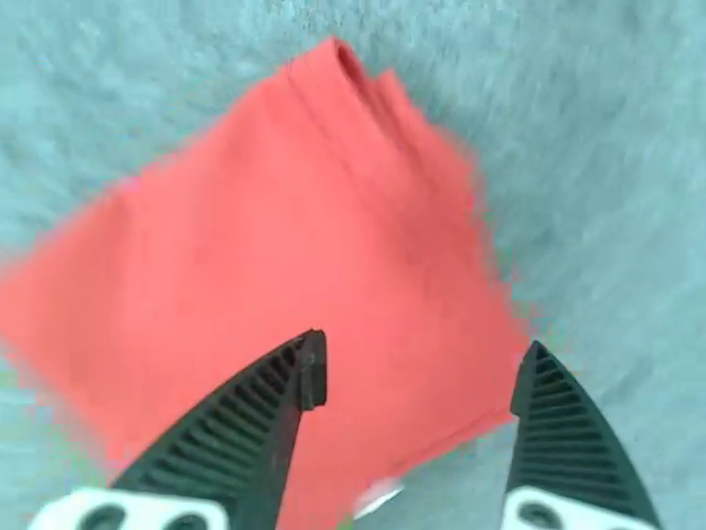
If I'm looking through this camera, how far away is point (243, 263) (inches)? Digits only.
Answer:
7.9
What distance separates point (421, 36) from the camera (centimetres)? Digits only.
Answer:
19.9
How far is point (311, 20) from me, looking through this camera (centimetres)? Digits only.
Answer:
19.1
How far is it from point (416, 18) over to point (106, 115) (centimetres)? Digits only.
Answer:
12.4
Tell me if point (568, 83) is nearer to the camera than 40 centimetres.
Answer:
Yes.
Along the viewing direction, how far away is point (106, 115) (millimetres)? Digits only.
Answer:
187
